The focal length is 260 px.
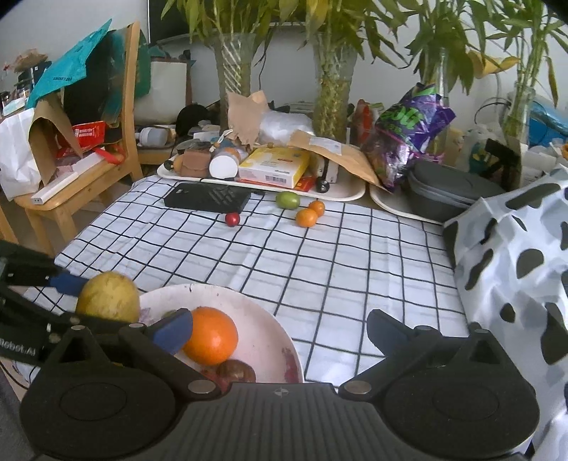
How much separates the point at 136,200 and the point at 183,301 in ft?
0.962

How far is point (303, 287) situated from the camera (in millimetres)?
304

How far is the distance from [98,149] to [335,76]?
748mm

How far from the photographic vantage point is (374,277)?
314 mm

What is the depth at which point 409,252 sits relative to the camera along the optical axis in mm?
350

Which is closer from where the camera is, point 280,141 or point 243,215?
point 243,215

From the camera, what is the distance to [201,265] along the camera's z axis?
0.329 meters

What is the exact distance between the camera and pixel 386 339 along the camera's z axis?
0.106 metres

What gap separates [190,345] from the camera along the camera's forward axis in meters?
0.198

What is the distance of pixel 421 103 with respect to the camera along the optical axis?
36.7 cm

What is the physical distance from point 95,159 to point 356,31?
81.2cm

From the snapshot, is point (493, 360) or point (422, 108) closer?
point (493, 360)

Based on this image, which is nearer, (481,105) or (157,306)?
(157,306)

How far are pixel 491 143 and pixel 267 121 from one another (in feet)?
1.585

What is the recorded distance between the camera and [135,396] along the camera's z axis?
4.6 centimetres

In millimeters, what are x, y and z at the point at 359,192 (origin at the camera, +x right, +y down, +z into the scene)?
(135, -95, 444)

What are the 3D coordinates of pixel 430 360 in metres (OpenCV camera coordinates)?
(0.046, 0.035, 0.068)
